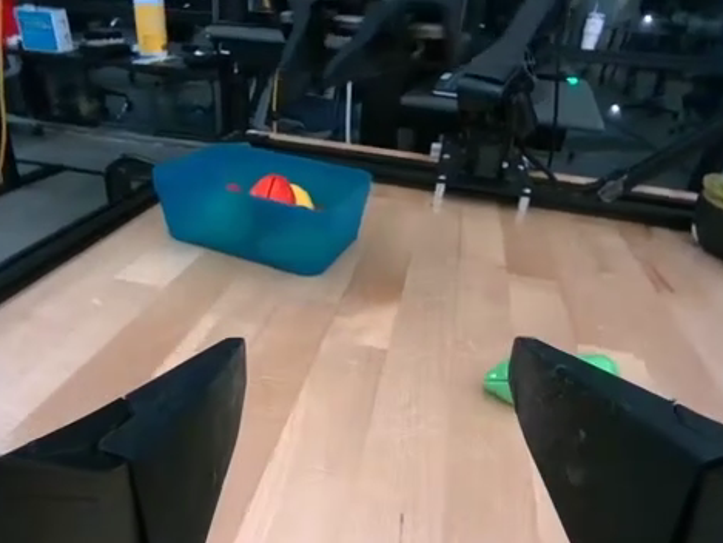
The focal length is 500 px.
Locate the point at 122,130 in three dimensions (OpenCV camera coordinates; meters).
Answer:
(-1.726, -1.018, 3.485)

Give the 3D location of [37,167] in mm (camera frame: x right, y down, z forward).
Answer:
(-1814, -584, 2664)

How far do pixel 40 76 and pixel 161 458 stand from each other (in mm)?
4189

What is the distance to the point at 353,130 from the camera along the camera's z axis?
1006 mm

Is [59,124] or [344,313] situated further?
[59,124]

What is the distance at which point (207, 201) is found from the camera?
17.14 inches

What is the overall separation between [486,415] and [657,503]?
260mm

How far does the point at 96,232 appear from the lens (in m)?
0.46

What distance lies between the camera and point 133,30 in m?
1.92

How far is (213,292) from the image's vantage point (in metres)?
0.40

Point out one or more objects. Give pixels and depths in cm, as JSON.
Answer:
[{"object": "tupperware", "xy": [262, 209], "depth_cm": 41.8}]

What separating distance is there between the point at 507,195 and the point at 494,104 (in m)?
0.11

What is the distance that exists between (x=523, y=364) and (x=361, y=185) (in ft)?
1.23

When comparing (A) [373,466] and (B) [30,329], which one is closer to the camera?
(A) [373,466]

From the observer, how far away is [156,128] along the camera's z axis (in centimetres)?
347.4

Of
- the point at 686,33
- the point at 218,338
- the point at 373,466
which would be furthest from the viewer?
the point at 686,33

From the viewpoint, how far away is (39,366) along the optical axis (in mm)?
301

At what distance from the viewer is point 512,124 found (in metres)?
0.63
